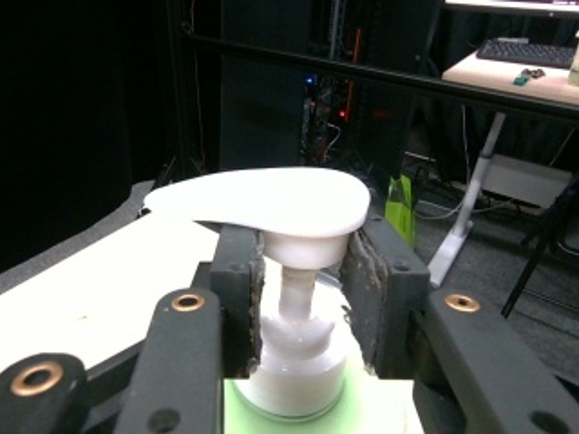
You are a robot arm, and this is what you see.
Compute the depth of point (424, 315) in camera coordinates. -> Roughly 76 mm from the viewpoint.
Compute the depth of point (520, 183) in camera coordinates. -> Roughly 1466 mm from the viewpoint.
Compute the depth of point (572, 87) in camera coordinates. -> Roughly 971 mm from the viewpoint.
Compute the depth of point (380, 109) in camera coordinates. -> Roughly 1725 mm from the viewpoint.
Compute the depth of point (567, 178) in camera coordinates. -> Roughly 1371 mm from the viewpoint.
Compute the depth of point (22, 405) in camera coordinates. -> Roughly 50 mm from the viewpoint.
